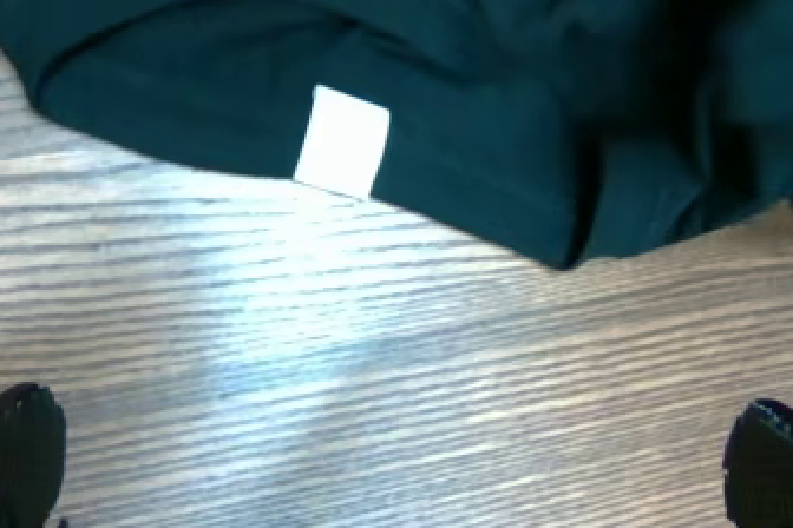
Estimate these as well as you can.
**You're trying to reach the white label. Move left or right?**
Left.

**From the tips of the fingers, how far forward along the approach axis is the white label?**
16.6 centimetres.

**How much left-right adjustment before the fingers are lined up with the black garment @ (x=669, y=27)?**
10.4 centimetres to the right.

